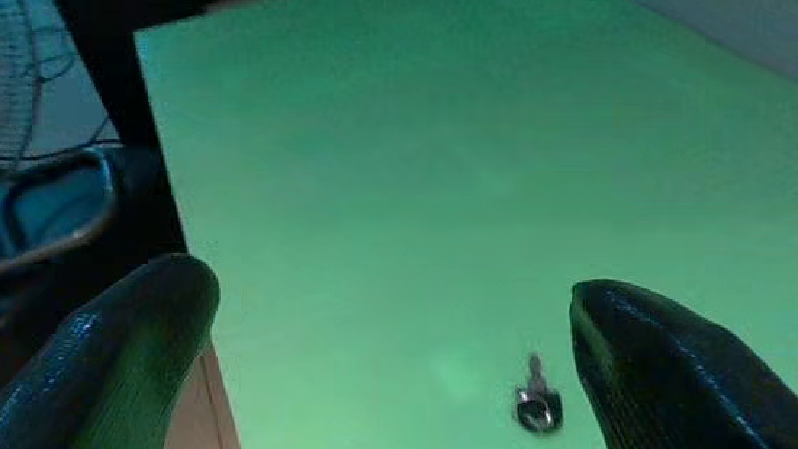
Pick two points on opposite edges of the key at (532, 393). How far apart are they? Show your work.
True size ≈ 1.9 cm
Endpoints: (515, 393), (557, 393)
Apparent size = 557 - 515 = 42 px
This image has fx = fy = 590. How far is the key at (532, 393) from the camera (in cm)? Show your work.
Depth = focal length · true size / apparent size = 590 · 1.9 / 42 = 26.7 cm
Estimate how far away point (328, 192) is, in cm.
39.8
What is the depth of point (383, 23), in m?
0.560
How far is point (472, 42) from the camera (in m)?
0.515
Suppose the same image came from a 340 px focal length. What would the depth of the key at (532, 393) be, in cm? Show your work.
Depth = focal length · true size / apparent size = 340 · 1.9 / 42 = 15.4 cm
